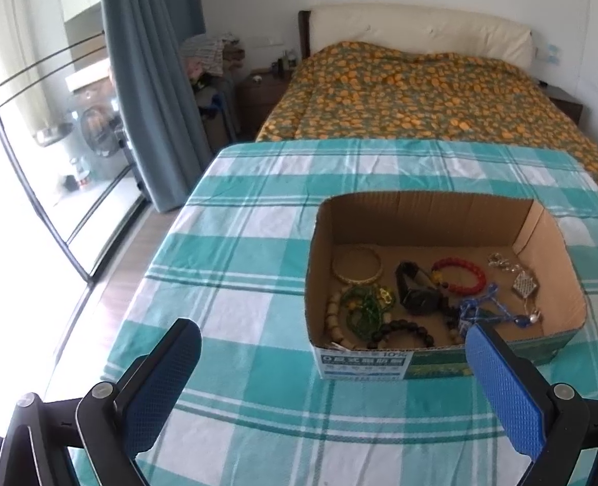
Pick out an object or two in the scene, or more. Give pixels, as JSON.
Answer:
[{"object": "pale bead bracelet", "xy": [334, 306]}, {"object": "red bead bracelet", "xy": [460, 275]}]

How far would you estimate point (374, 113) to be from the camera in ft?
4.743

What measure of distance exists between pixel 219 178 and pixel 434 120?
116.6 centimetres

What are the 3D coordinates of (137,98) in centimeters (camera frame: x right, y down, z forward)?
(-87.8, -74.4, 139.9)

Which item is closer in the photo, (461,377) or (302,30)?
(461,377)

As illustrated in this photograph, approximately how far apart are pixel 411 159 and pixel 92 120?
232.5 centimetres

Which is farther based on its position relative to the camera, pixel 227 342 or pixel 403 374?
pixel 227 342

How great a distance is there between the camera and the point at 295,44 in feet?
6.802

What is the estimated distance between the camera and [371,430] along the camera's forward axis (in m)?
0.268

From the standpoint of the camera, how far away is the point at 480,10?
1550mm

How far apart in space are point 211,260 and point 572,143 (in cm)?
169.5

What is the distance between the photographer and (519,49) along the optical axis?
1.555m

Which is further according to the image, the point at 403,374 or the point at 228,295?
the point at 228,295

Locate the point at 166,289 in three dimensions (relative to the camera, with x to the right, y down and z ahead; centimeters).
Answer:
(-19.5, 6.8, 43.4)

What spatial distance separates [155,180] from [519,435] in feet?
6.301

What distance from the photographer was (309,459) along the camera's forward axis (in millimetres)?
256

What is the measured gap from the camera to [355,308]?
1.136 ft

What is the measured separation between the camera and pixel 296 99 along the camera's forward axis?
5.510ft
